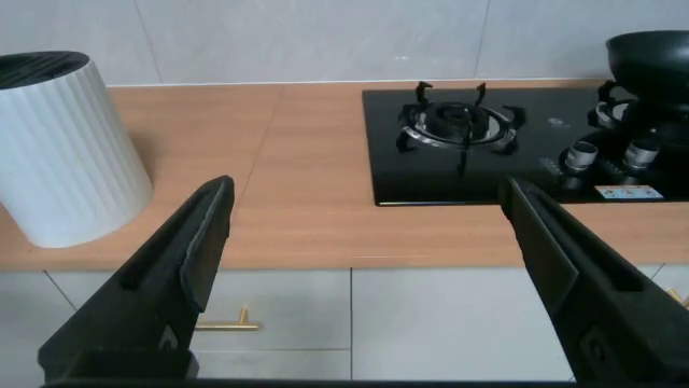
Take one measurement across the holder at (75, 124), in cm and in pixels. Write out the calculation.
Actual size: about 23.4 cm
Edge pixels: (75, 52), (75, 245)
Apparent size = 245 - 52 = 193 px
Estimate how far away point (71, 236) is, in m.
0.430
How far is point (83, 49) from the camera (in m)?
0.828
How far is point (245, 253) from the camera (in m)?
0.411
